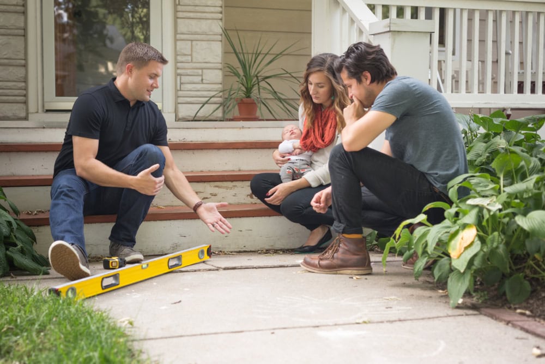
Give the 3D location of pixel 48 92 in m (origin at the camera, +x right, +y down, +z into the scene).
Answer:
(-1.97, -0.79, 5.38)

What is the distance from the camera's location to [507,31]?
23.9ft

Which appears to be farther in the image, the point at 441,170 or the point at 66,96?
the point at 66,96

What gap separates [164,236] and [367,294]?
4.97ft

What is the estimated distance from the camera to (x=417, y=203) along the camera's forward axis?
306 centimetres

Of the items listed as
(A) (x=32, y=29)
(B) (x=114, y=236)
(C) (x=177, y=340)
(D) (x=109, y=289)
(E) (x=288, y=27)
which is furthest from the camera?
(E) (x=288, y=27)

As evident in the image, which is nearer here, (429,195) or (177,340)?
(177,340)

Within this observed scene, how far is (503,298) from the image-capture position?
8.07 feet

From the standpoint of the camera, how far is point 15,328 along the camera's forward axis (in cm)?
202

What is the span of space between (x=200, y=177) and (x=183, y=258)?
0.88 m

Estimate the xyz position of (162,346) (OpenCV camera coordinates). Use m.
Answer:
(-0.36, 0.54, 2.00)

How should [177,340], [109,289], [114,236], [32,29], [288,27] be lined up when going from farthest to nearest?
[288,27], [32,29], [114,236], [109,289], [177,340]

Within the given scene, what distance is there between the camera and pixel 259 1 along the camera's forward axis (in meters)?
6.89

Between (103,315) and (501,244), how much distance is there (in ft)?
5.03

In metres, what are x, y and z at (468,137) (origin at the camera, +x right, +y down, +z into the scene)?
(1.21, -0.28, 3.76)

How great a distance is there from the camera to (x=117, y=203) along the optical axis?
351cm

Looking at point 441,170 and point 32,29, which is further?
point 32,29

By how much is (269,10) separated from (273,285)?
4.73 metres

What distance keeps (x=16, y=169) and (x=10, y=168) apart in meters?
0.04

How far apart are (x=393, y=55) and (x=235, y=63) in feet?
11.0

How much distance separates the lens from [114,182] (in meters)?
3.21

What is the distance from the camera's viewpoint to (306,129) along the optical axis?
379cm

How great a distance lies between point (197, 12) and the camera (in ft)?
17.8
